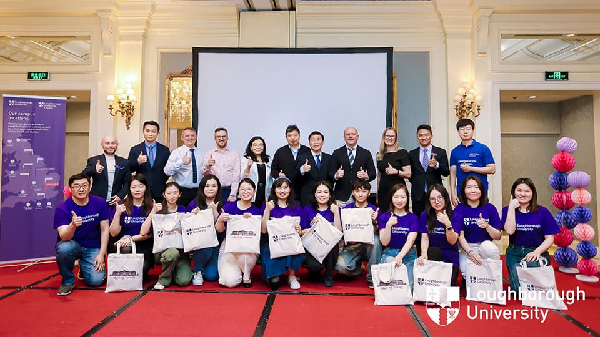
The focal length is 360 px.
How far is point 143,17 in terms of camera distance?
5039 mm

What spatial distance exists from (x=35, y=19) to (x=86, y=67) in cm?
97

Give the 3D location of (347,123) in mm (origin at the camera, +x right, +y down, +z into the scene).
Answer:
(631, -597, 4844)

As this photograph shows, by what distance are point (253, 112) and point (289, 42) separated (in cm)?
115

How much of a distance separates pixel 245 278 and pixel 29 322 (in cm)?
150

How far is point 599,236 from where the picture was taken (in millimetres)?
5047

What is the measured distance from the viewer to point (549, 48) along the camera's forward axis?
493 cm

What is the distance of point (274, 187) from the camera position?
10.8 feet

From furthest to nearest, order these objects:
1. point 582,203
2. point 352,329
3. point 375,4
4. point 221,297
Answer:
1. point 375,4
2. point 582,203
3. point 221,297
4. point 352,329

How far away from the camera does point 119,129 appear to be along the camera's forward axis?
503 centimetres

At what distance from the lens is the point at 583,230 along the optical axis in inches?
140

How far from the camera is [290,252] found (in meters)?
3.04

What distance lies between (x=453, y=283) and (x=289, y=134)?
6.91 feet

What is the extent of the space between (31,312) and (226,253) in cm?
141

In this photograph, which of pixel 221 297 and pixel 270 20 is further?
pixel 270 20

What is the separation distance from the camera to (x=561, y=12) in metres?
4.87

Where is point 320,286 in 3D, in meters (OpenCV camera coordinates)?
(0.18, 1.04, 3.18)

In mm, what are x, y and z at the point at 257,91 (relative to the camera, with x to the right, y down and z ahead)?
(-577, -1040, 4883)

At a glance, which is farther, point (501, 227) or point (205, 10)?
point (205, 10)

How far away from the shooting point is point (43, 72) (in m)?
4.99

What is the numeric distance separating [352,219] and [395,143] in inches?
48.1

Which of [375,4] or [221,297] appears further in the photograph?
[375,4]

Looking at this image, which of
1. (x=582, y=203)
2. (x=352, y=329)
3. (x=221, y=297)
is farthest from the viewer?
(x=582, y=203)
